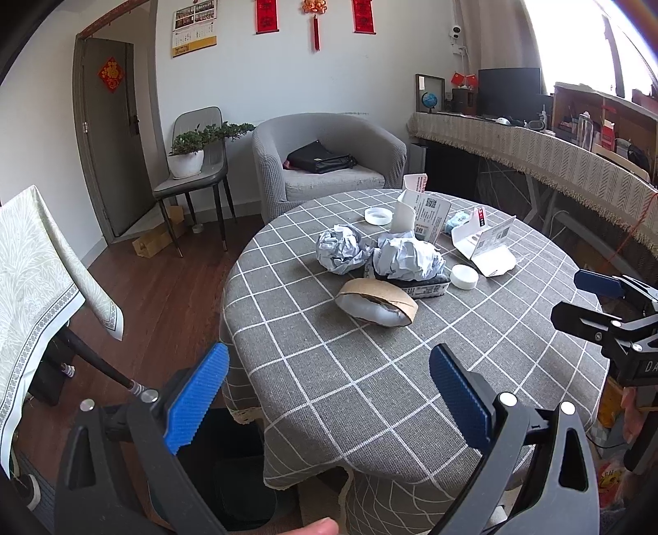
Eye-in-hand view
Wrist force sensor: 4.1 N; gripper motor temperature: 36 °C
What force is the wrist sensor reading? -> The wrist force sensor reads 4.1 N.
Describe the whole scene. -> A room with a reddish-brown wood floor has a round table in the middle, covered with a grey checked cloth and holding crumpled silvery balls, opened boxes and rolls of tape. Behind it are a grey armchair, a chair with a potted plant, and a white wall with a calendar and red decorations. A long surface with a monitor and other items runs beneath a bright window on the right, and black gripper arms with blue pads reach in from the bottom.
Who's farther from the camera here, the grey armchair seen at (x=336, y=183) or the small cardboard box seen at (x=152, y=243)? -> The small cardboard box.
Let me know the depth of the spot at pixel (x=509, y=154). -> ~763 mm.
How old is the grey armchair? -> Can't tell from the photo.
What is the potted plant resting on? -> A grey chair.
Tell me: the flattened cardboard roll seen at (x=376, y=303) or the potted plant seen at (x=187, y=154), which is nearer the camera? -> The flattened cardboard roll.
